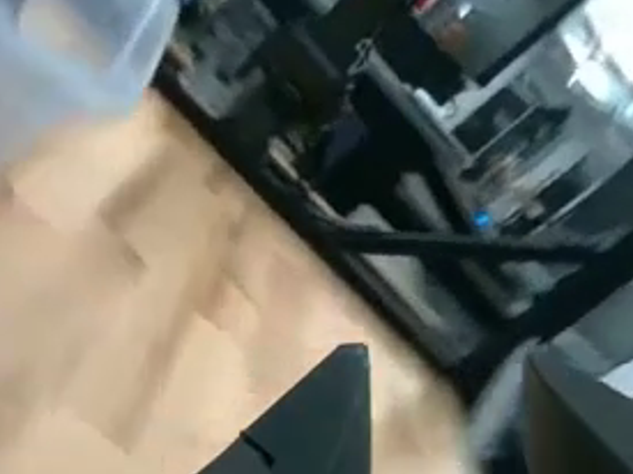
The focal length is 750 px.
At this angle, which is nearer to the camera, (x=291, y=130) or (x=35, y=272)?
(x=35, y=272)

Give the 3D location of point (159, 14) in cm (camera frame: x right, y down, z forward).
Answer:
(-6.1, -8.8, 30.5)

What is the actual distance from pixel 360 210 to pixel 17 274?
81.7cm

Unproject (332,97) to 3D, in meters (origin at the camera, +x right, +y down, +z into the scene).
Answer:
(0.017, -0.133, 0.719)

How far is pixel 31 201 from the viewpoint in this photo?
0.435m

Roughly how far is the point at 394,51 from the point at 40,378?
0.941 m

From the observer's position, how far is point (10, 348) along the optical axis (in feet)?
1.126

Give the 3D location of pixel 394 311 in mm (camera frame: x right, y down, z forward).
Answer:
(86, 81, 804)

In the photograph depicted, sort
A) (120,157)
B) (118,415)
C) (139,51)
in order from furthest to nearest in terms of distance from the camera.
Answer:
(120,157), (118,415), (139,51)

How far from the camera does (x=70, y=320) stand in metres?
0.389

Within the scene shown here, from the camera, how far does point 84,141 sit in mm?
538

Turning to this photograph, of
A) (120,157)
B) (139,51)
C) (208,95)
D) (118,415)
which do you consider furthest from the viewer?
(208,95)

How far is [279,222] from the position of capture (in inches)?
29.67

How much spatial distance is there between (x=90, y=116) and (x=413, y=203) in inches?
38.77

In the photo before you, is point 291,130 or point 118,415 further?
point 291,130

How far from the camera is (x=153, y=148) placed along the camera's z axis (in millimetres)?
625

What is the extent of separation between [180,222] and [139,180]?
42 millimetres

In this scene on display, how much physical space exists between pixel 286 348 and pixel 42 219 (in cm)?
20.8

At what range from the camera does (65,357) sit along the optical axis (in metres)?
0.367

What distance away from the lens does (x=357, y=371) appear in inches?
3.72

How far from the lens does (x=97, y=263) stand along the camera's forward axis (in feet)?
1.466

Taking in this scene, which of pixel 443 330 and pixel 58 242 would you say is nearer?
pixel 58 242

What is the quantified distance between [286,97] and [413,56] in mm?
487
